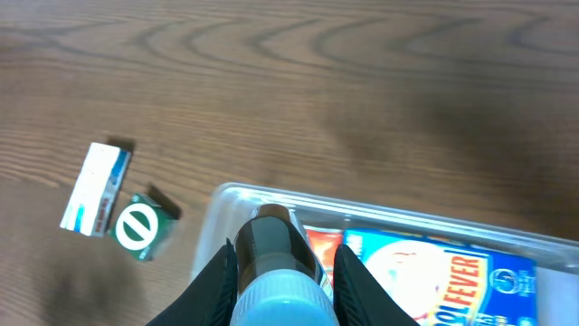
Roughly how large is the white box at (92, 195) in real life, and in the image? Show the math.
Real size ≈ 11.9 cm
Edges: (80, 233), (110, 146)
Size in pixels = √((110 - 80)² + (233 - 146)²) = 92 px
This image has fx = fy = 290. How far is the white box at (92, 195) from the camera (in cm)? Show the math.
Depth = focal length · real size / size in pixels = 290 · 11.9 / 92 = 37.5 cm
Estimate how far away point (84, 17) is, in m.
0.510
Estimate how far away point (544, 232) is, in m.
0.299
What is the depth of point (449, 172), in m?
0.331
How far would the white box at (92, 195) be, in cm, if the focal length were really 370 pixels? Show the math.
Depth = focal length · real size / size in pixels = 370 · 11.9 / 92 = 47.9 cm
